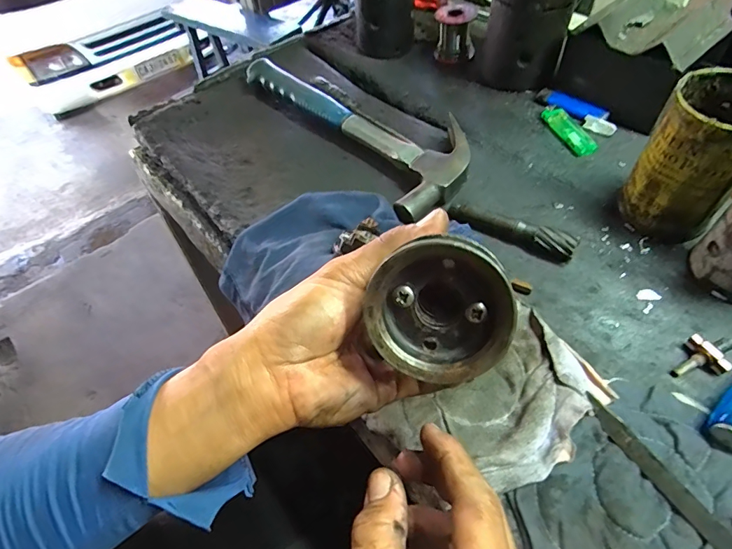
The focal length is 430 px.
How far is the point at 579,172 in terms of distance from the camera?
437 mm

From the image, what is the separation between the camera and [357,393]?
24.0 cm

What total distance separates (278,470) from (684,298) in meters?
0.410

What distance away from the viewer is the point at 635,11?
445 millimetres

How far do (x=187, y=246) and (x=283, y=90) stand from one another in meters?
0.251

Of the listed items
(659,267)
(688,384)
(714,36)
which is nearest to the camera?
(688,384)

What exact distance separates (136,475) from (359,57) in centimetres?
57.7

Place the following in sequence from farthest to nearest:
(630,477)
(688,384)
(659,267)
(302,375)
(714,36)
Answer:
1. (714,36)
2. (659,267)
3. (688,384)
4. (630,477)
5. (302,375)

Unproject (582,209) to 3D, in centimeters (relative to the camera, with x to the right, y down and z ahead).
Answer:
(20.5, -6.2, 40.7)

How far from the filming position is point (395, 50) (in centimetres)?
59.5

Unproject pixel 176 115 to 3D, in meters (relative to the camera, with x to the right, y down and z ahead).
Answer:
(-0.248, -0.208, 0.563)

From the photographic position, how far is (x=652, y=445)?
279mm

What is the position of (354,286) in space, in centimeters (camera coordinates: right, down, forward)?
(-0.6, 0.6, 23.4)

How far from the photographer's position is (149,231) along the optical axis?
170.3cm

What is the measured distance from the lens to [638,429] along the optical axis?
28.4 centimetres

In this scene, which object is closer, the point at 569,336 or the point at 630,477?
the point at 630,477

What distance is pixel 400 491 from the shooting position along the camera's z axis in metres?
0.206

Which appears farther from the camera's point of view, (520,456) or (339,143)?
(339,143)

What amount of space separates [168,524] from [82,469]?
24.4 centimetres

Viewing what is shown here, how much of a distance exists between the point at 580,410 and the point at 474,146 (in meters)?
0.308

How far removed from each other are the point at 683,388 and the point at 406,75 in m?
0.465

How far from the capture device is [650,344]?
1.070ft

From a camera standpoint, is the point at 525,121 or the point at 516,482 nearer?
the point at 516,482
